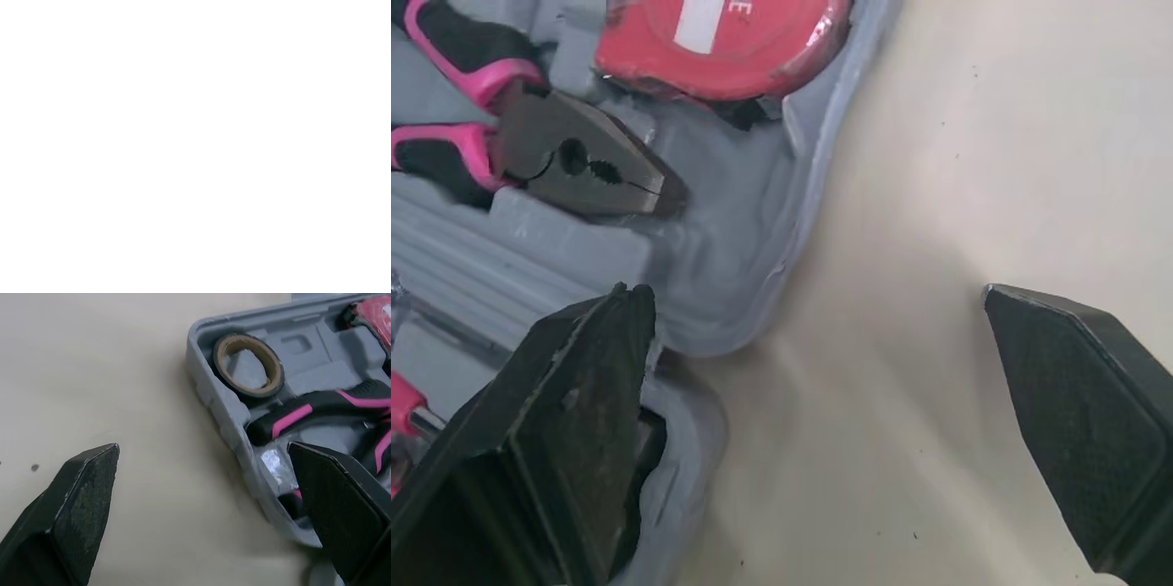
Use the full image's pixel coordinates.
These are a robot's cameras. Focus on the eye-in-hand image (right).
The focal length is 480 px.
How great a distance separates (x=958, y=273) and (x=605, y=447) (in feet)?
0.260

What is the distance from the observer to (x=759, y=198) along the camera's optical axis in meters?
0.111

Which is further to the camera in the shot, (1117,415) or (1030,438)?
(1030,438)

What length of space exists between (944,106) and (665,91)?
0.206ft

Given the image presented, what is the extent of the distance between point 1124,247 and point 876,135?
0.057m

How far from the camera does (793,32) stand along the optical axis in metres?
0.093

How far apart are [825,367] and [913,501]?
35 millimetres

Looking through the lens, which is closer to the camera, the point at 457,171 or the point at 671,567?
the point at 671,567

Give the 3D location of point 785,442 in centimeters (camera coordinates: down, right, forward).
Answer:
(3.6, 0.0, 11.5)

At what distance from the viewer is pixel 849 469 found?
11.1 cm

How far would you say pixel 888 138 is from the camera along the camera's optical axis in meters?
0.109

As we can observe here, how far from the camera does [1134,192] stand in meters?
0.098

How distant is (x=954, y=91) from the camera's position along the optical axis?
0.107 meters

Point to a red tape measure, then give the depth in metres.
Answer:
(721, 41), 0.098 metres

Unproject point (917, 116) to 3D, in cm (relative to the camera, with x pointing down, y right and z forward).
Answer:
(-3.9, 3.0, 10.8)

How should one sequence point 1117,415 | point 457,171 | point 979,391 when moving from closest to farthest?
point 1117,415, point 979,391, point 457,171

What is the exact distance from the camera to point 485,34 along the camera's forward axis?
132 millimetres

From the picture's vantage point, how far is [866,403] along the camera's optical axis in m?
0.110
